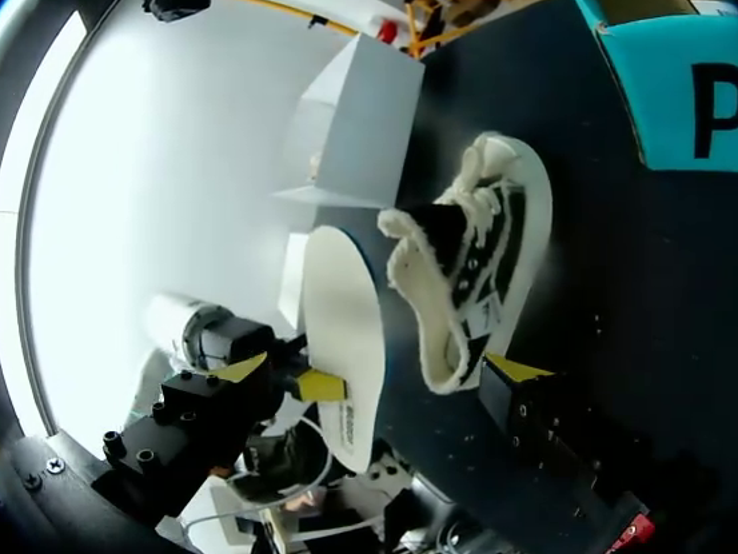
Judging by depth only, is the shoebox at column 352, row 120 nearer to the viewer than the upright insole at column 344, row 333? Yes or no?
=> no
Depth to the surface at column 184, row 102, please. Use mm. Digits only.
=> 1115
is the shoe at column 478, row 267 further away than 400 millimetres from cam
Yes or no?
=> no
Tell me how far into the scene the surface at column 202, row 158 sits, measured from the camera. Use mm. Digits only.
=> 1265
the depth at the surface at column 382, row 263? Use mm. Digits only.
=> 462
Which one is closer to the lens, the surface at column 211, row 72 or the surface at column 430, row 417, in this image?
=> surface at column 430, row 417
